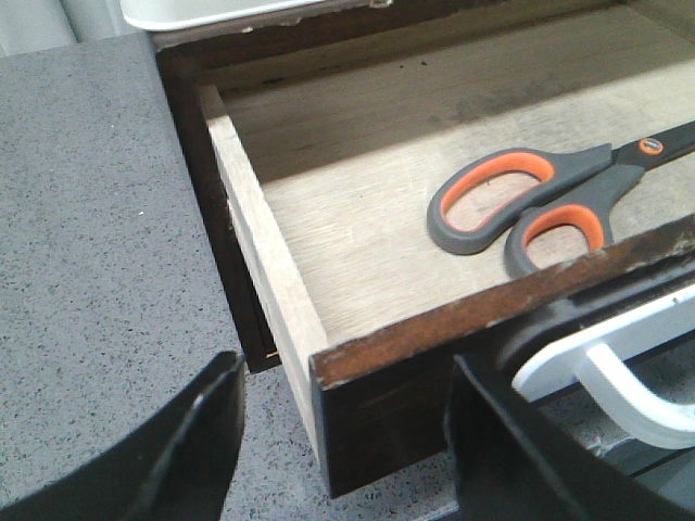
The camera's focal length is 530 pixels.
TCP proximity winner the scissors at (543, 195) vs the drawer at (478, 313): drawer
